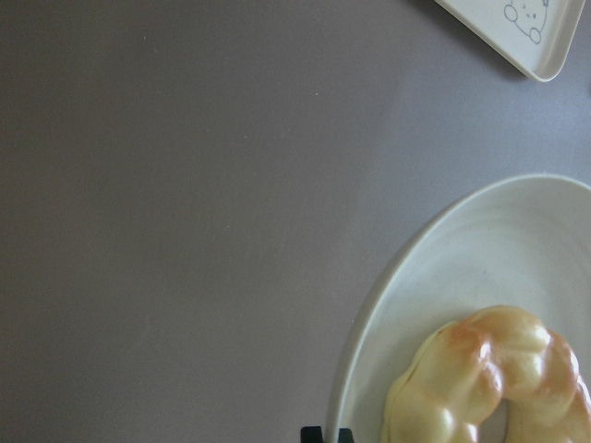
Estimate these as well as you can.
Query: What's the z-distance of point (527, 278) from the camera, in cm? No need to be exact.
Result: Looks like 21 cm.
Query: How far does point (231, 311) lie from the point of view of this shot, in cm? No need to be exact.
Result: The depth is 30 cm.
Query: how far away is point (162, 319) from the camera in this shot
I need it in cm. No need to be exact.
Result: 27 cm or so.
Query: Distance of point (107, 228) from the lens, in cm? No need to be exact.
Result: I'd estimate 25 cm.
Query: Compute the depth of point (97, 41) in camera coordinates. I need it in cm. No need to be exact.
Result: Approximately 23 cm.
Query: depth of point (336, 351)
I need it in cm. No need to be exact.
Result: It's 35 cm away.
Query: How far off is point (271, 189) from whoever took this picture, in cm? No need to be exact.
Result: It's about 29 cm away.
Query: How far is point (527, 278) to point (97, 41), in cm? No need to be exact.
Result: Roughly 25 cm in a straight line.
